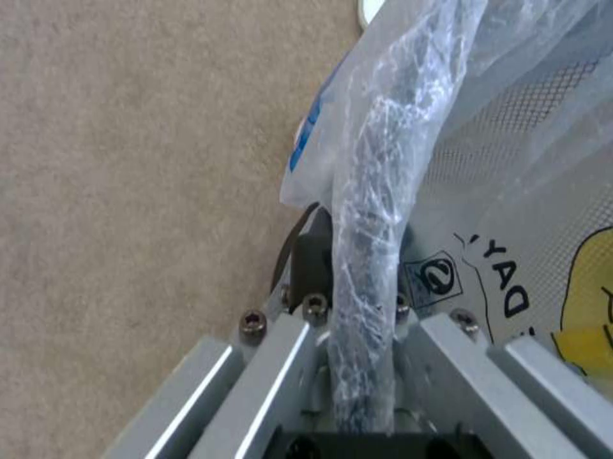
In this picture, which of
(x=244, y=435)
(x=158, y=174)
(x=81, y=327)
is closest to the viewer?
(x=244, y=435)

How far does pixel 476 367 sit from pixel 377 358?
0.101ft

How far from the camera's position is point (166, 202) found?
1.201 feet

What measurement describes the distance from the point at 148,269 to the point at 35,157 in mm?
144

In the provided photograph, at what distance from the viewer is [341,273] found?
10.0 cm

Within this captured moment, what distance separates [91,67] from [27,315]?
215 mm

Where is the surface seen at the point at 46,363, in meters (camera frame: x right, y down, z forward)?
(-0.258, 0.100, 0.305)

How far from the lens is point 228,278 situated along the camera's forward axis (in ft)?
1.240

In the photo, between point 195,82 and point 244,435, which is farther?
point 195,82

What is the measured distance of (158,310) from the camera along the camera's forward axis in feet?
1.139

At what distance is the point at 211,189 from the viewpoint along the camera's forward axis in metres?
0.387

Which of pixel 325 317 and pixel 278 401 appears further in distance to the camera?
pixel 325 317

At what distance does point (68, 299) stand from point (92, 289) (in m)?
0.022

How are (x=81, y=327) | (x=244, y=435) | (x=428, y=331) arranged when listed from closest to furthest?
1. (x=244, y=435)
2. (x=428, y=331)
3. (x=81, y=327)

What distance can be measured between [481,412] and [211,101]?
40.1 centimetres

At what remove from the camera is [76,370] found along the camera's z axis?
31.3 cm

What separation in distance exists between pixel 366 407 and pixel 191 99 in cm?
37.8

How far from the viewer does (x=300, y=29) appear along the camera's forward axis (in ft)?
1.517

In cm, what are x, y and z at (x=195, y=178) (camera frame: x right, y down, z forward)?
(-13.6, -4.8, 38.2)

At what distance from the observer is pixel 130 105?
36.7 cm

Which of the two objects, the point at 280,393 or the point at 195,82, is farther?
the point at 195,82

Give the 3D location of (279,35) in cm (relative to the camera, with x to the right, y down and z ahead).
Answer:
(-3.8, -21.3, 44.8)

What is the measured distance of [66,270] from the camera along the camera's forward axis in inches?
12.66
